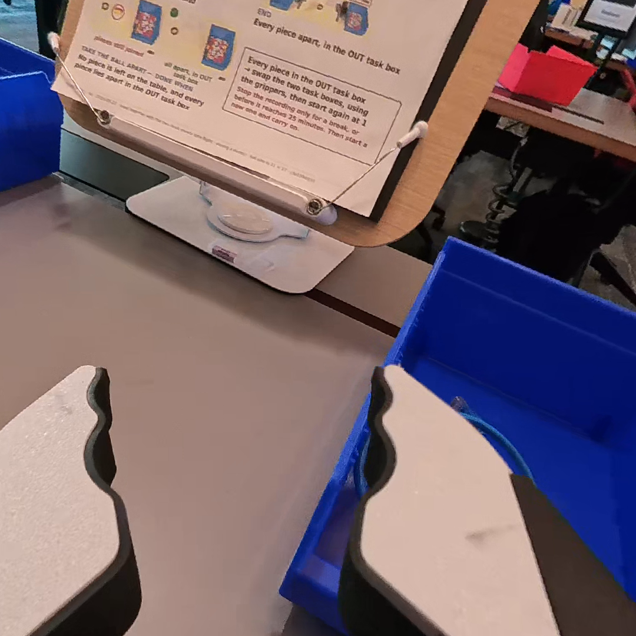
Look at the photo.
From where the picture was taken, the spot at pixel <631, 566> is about 0.320 m away.
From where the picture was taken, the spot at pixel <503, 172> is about 3.649 m away.
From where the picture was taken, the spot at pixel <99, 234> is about 0.451 m away.
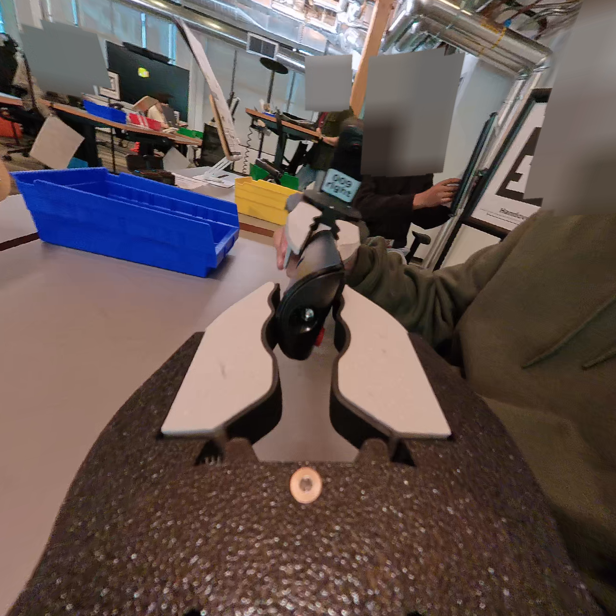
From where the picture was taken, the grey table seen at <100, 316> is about 0.318 m away.
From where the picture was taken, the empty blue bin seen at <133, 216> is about 0.401 m away.
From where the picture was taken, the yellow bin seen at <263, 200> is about 0.849 m away.
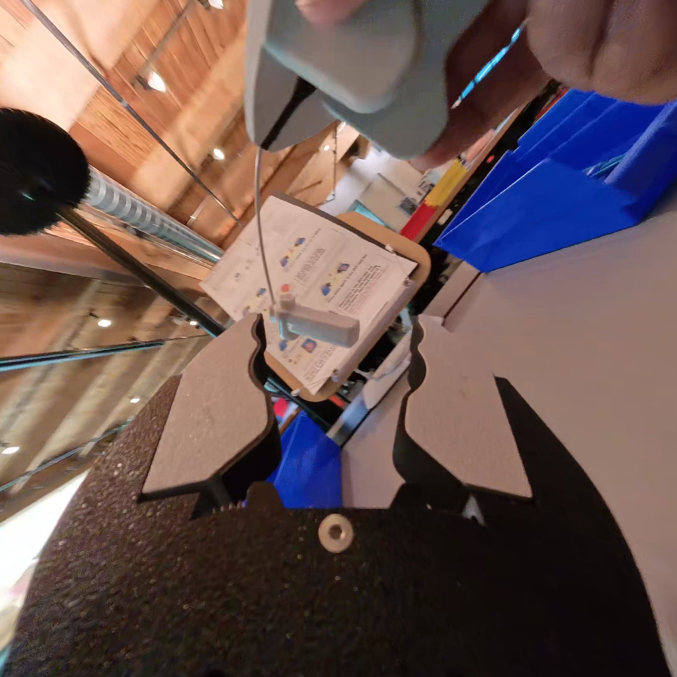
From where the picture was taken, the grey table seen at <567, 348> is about 0.226 m away.
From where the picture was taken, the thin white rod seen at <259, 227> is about 0.424 m away.
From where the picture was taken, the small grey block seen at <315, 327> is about 0.135 m away.
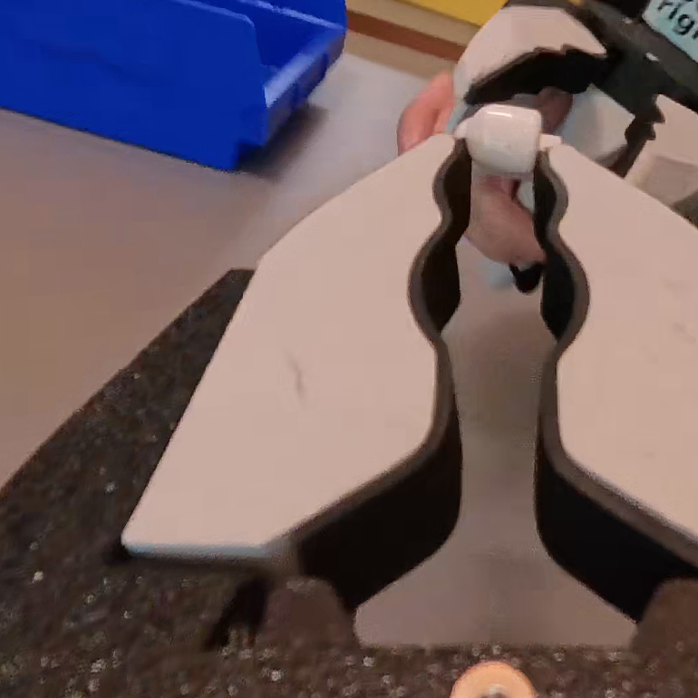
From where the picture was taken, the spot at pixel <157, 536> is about 0.073 m away.
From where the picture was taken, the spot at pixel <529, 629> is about 0.265 m away.
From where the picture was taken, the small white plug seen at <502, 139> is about 0.123 m away.
